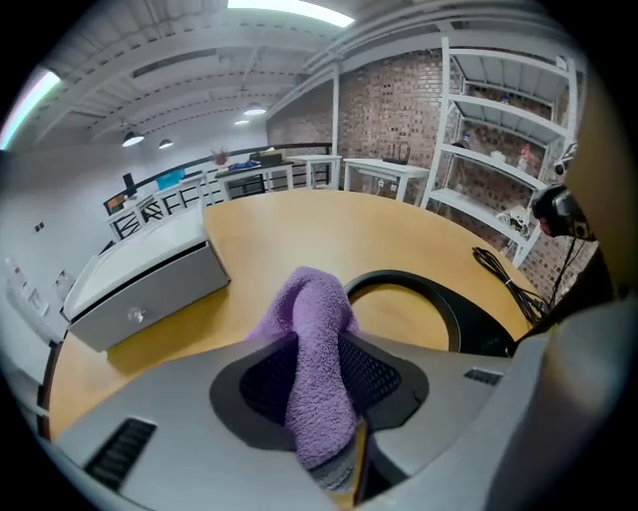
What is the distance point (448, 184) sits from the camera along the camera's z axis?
4.228ft

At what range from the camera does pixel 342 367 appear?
0.09 meters

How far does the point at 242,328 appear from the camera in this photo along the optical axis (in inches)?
5.24

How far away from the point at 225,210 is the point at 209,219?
0.184ft

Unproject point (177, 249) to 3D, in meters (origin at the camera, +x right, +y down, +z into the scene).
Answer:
(-0.134, -0.004, 0.115)

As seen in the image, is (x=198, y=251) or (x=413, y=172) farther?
(x=413, y=172)

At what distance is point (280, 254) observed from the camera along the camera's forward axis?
22.5cm

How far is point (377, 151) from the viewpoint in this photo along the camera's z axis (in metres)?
1.94

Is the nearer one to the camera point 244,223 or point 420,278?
point 420,278

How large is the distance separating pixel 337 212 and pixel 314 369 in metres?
0.32

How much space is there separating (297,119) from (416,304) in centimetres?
471.3

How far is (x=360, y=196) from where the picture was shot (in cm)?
44.5

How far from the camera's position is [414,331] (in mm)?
123

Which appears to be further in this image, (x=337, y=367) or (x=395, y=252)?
(x=395, y=252)

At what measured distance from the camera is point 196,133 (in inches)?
128.88

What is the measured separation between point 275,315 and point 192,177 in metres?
1.88

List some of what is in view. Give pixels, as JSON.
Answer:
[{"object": "base ring", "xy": [440, 299]}]

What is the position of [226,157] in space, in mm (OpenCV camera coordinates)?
(-853, -918, 1166)
